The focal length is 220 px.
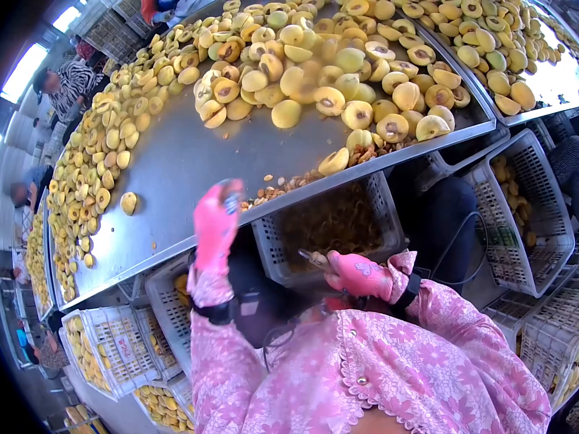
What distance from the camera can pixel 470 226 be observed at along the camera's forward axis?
0.306 meters

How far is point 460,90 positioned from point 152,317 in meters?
1.381

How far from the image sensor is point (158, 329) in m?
0.791

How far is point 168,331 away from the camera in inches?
27.03

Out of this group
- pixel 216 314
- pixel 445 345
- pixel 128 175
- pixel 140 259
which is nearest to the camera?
pixel 445 345

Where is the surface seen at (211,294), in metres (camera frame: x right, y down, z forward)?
(-0.108, 0.104, 0.277)

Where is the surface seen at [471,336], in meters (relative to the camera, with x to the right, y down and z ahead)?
(0.256, 0.176, 0.205)

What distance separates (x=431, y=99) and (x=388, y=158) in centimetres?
21.0

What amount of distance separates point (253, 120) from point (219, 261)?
0.370m

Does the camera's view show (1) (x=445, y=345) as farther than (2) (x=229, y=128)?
No

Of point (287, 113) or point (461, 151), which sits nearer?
point (287, 113)

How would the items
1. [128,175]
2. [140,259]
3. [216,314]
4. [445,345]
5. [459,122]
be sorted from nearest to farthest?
[445,345] < [216,314] < [459,122] < [140,259] < [128,175]

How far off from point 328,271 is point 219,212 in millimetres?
213

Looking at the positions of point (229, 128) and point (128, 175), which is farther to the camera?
point (128, 175)

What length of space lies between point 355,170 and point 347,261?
154mm

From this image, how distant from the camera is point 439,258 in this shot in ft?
1.052

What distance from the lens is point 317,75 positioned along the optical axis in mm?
421

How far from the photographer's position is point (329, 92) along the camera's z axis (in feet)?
1.299

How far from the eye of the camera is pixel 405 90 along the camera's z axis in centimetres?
36.0

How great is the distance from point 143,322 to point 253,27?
3.859 feet

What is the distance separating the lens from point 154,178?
0.589 metres

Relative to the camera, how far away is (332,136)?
44.2 centimetres

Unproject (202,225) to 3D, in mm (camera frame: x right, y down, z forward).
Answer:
(-124, 12, 299)
